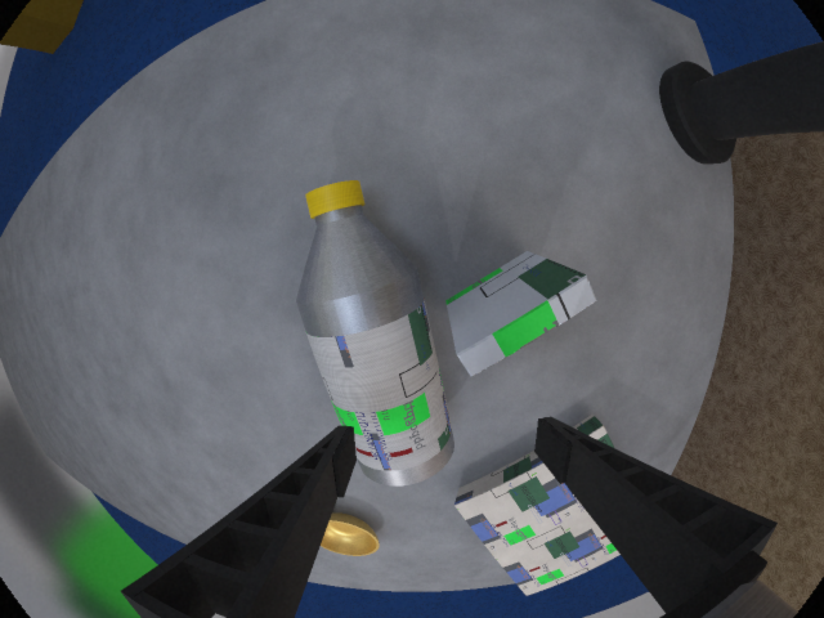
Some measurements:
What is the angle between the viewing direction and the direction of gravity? Approx. 17°
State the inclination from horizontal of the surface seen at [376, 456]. Approx. 15°
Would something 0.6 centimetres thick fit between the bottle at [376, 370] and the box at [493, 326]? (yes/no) Yes
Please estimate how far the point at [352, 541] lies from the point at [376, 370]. Approx. 28.7 centimetres
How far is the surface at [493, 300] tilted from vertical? Approx. 0°
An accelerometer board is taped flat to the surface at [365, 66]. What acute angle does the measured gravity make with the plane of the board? Approx. 90°
